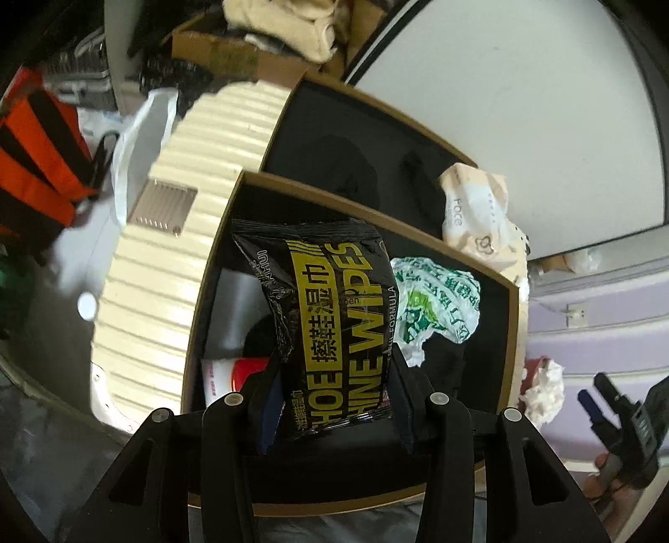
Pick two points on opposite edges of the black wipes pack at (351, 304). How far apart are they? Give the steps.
True size ≈ 5.0 cm
Opposite edges: (276, 327), (397, 291)
Size in pixels = √((397 - 276)² + (327 - 291)²) = 126 px
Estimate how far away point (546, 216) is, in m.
0.45
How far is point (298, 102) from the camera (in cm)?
26.1
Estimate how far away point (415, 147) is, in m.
0.33
